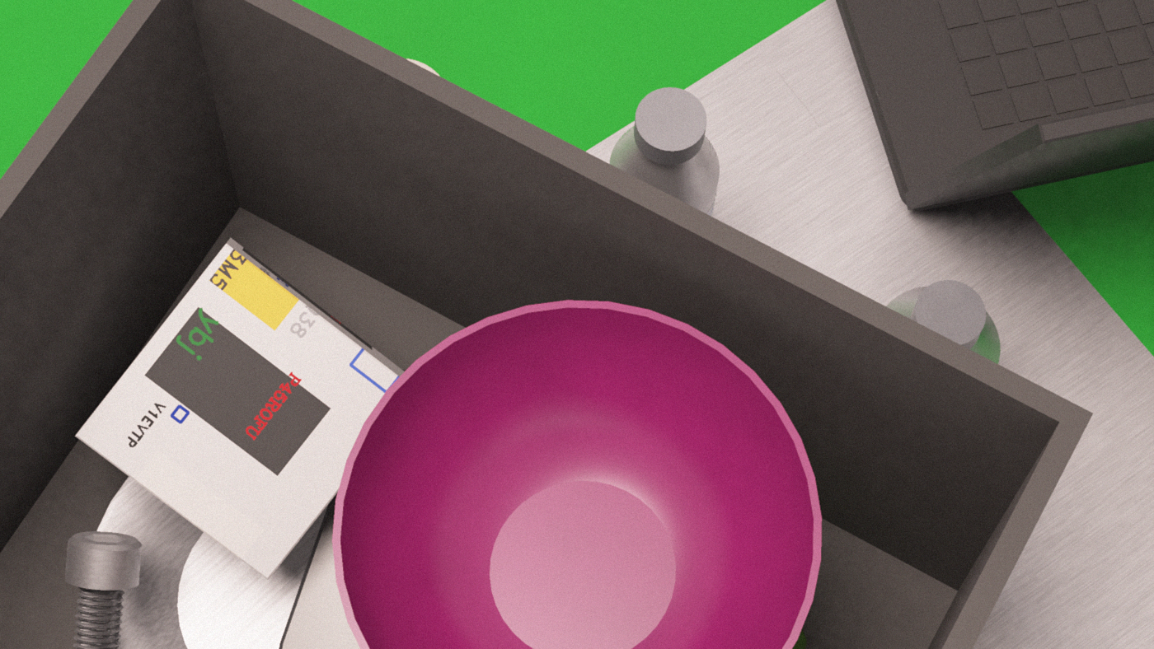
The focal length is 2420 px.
Depth reading at the box @ 243,408?

101.4 cm.

Depth reading at the surface at 982,350?

103.4 cm.

Depth reading at the surface at 688,557?

95.9 cm.

Depth reading at the surface at 525,273?

103.5 cm.

Depth reading at the surface at 726,204?

116.2 cm.

Depth reading at the surface at 1031,69?

118.0 cm.

How much distance separates the camera from the surface at 35,105?

117.3 cm.

